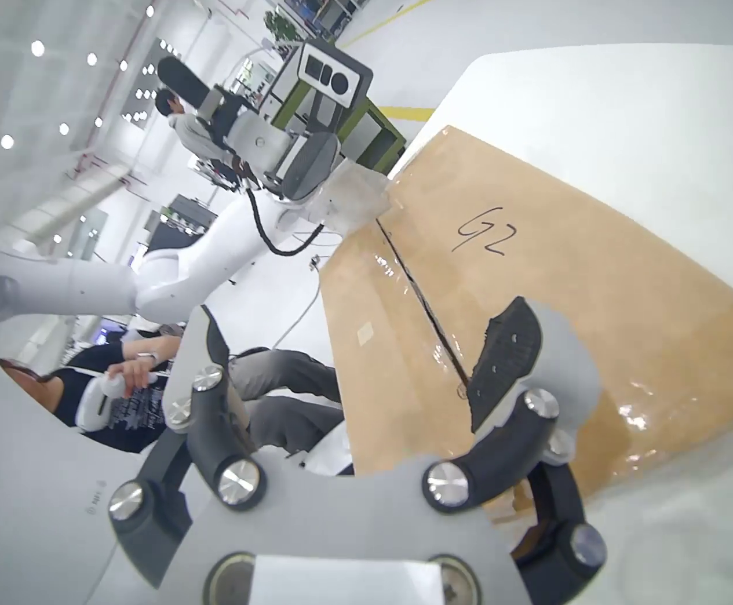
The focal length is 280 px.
Estimate how far from the lens the point at column 510, row 109 is. Measure in feet. Number only. Answer: 1.5
Distance from camera to the point at column 483, row 77: does it exceed 3 feet? Write 1 for yes and 0 for no. Answer: 0
Can you tell how far the point at column 44, row 201 is from the camera in feet? Number only. Answer: 13.0
Judging from the image, how far is the point at column 483, row 77 from the point at column 419, row 75 in feet? Number only. Answer: 6.8
From where this photo was taken, how far away is the point at column 452, row 29 in feet? Number only. Answer: 6.6
